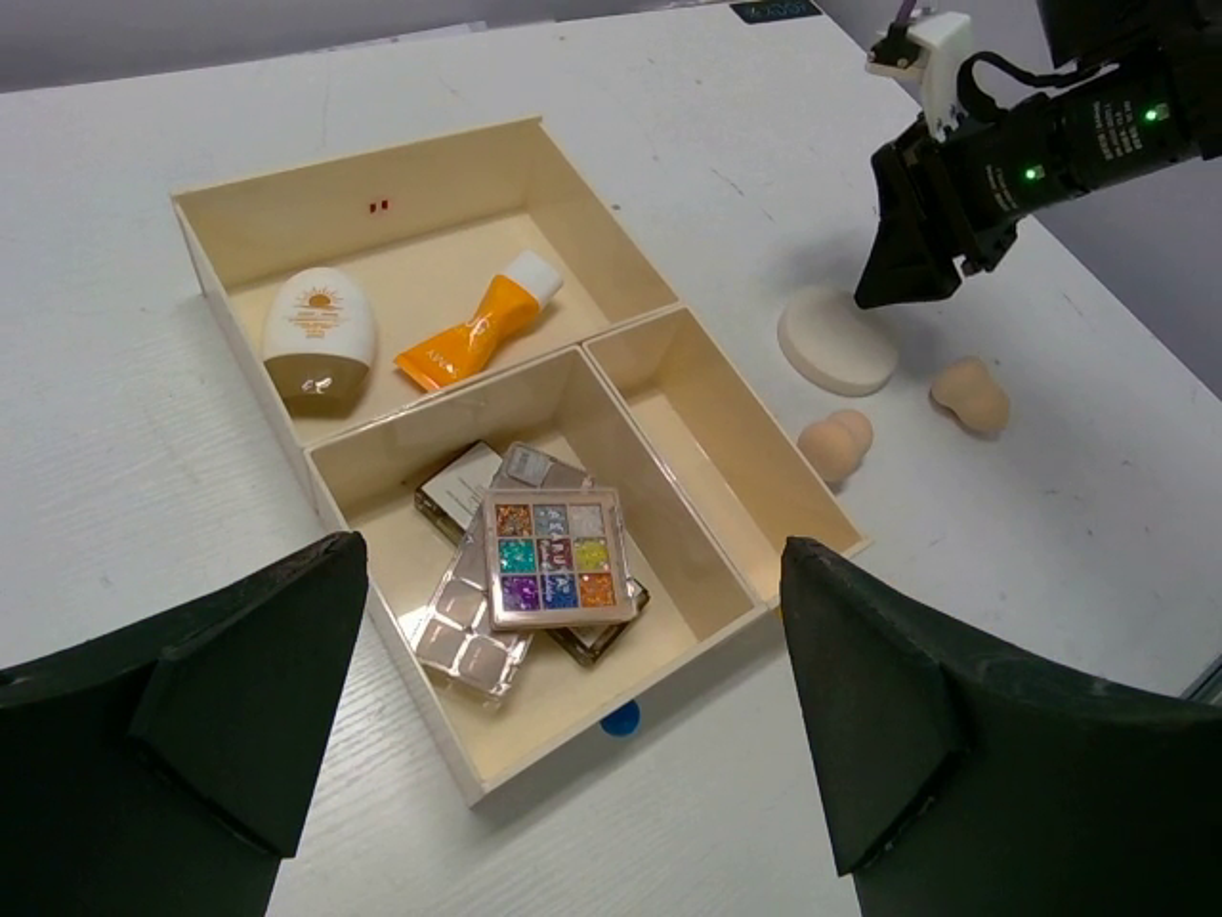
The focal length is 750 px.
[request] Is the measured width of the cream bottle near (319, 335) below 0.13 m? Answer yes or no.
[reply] yes
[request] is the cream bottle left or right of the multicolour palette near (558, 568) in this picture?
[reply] left
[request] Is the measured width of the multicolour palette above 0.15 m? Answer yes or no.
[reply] no
